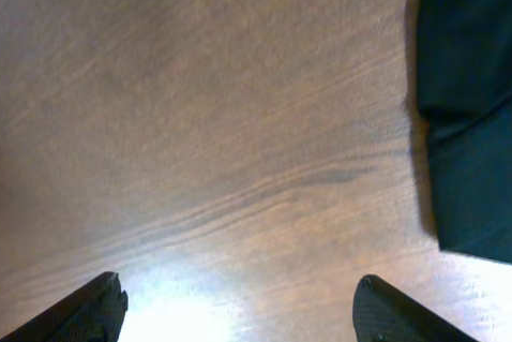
Along its own axes, the gripper should go toward the black garment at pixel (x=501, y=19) by 15.0 cm to the right and 6.4 cm up.
Projected onto the approach axis, the distance from the fingertips to the black garment comes to 14.2 cm.
